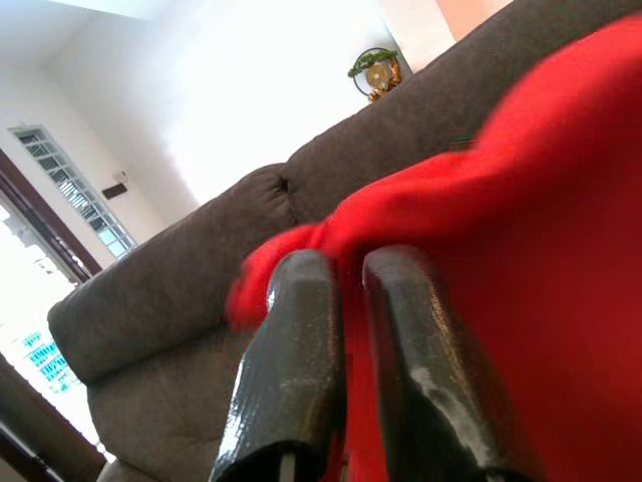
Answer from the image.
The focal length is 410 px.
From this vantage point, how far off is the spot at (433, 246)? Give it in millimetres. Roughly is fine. ~91 mm
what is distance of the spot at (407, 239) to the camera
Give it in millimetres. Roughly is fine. ~91 mm
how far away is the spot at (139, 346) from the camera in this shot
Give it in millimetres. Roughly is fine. ~840 mm
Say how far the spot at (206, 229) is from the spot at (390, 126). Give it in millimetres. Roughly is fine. ~374 mm
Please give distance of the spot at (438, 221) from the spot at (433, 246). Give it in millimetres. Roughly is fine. ~6 mm
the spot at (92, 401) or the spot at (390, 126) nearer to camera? the spot at (390, 126)
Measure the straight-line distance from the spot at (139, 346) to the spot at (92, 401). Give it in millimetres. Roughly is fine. ~233 mm
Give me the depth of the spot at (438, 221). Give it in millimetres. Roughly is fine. ~90 mm
